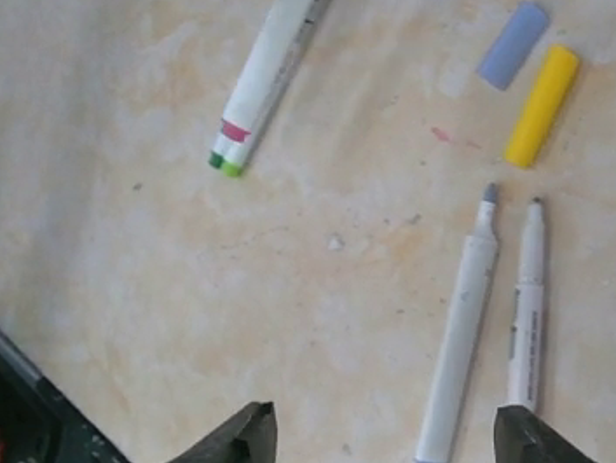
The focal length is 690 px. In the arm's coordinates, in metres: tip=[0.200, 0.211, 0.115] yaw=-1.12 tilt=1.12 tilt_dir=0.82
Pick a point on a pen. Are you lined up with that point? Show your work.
Pen: at (480, 250)
Where the gripper would land if lowered vertically: (576, 411)
Offset right in the image ≈ -0.031 m
Offset up in the image ≈ 0.058 m
Image right, in the arm's axes = (cos(yaw), sin(yaw)) = (cos(-1.12), sin(-1.12)) = (0.436, -0.900)
Image up, in the arm's axes = (-sin(yaw), cos(yaw)) = (0.900, 0.436)
Move = offset right × image right + offset up × image up = -0.031 × (0.436, -0.900) + 0.058 × (0.900, 0.436) = (0.039, 0.053) m
New position = tip + move = (0.200, 0.211) + (0.039, 0.053) = (0.239, 0.264) m
Distance to move = √(0.039² + 0.053²) = 0.066 m
Lined up (within 0.02 m)? 0.066 ≥ 0.02, so no
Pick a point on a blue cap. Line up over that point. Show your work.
Blue cap: at (506, 55)
Where the gripper would land if lowered vertically: (576, 411)
Offset right in the image ≈ -0.017 m
Offset up in the image ≈ 0.128 m
Image right, in the arm's axes = (cos(yaw), sin(yaw)) = (cos(-1.12), sin(-1.12)) = (0.436, -0.900)
Image up, in the arm's axes = (-sin(yaw), cos(yaw)) = (0.900, 0.436)
Move = offset right × image right + offset up × image up = -0.017 × (0.436, -0.900) + 0.128 × (0.900, 0.436) = (0.108, 0.071) m
New position = tip + move = (0.200, 0.211) + (0.108, 0.071) = (0.308, 0.282) m
Distance to move = √(0.108² + 0.071²) = 0.129 m
Lined up to begin with (within 0.02 m)? 0.129 ≥ 0.02, so no
